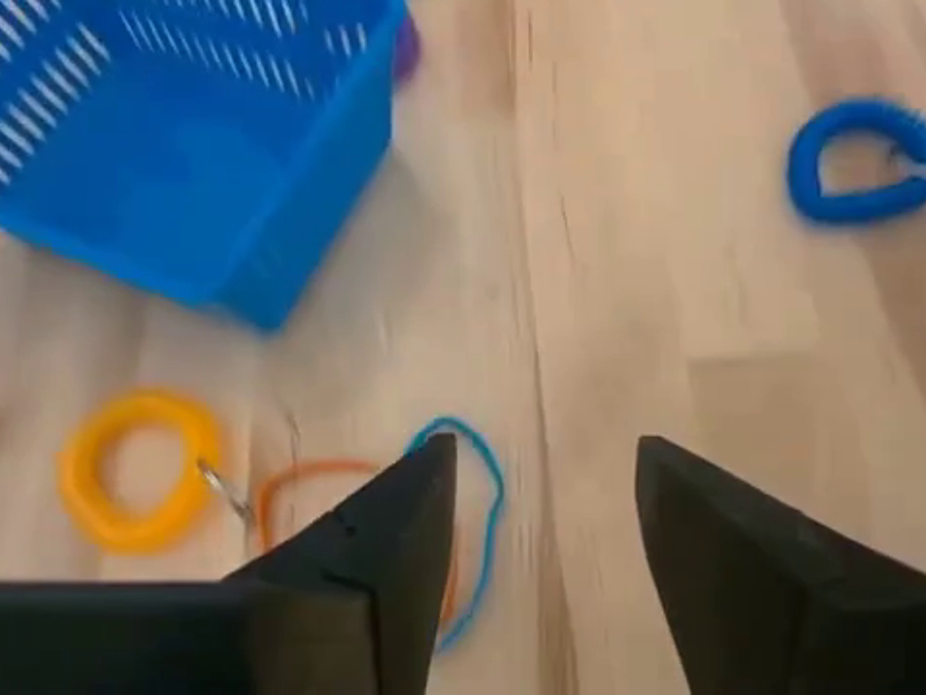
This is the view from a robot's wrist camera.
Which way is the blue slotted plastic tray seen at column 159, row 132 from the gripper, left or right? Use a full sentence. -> The side of the gripper that the blue slotted plastic tray is on is the left.
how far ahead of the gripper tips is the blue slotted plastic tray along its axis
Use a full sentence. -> Depth-wise, along the approach, the blue slotted plastic tray lies in front of the fingers by 16.1 cm.
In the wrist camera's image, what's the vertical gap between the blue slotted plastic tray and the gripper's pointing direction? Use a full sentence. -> Relative to where the jaws point in the wrist view, the blue slotted plastic tray is 5.0 cm up.
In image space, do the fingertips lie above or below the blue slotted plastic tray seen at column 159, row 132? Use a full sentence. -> The fingertips appear below the blue slotted plastic tray seen at column 159, row 132 in the picture.
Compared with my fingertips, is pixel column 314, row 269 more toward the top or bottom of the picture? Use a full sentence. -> Pixel column 314, row 269 is nearer the top of the picture than the fingertips.
